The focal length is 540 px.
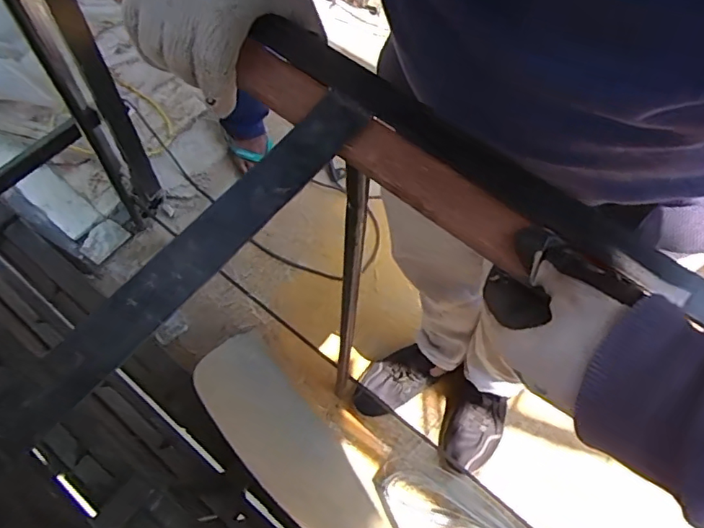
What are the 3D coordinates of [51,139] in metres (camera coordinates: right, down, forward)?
(-0.582, -0.241, 1.019)

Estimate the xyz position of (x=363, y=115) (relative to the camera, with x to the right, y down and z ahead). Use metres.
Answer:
(0.008, -0.097, 0.351)

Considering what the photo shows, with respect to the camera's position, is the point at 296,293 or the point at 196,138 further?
the point at 196,138

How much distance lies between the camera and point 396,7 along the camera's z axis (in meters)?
0.32

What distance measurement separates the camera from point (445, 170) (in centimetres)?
33.5

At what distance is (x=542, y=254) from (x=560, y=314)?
0.139 ft

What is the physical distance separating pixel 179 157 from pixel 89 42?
1.459 ft

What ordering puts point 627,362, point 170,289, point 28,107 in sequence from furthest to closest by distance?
1. point 28,107
2. point 170,289
3. point 627,362

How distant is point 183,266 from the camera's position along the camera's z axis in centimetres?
29.8

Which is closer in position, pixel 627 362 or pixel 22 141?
pixel 627 362

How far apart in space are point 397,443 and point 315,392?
0.639ft

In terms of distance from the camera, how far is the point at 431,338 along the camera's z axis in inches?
40.81

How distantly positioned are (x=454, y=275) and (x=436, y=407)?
44.3cm

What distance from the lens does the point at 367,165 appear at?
1.108ft

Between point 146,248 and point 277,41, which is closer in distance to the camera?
point 277,41

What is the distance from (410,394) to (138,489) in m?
0.69

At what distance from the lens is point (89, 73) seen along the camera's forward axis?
946mm

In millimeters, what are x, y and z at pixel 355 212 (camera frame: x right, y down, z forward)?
(3, -48, 499)

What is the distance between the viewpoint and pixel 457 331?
0.96 m

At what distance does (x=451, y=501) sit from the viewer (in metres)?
1.03

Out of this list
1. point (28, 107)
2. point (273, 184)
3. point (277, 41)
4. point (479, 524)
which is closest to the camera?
point (273, 184)

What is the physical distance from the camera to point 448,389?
1099mm

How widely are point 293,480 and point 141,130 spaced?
0.92 meters
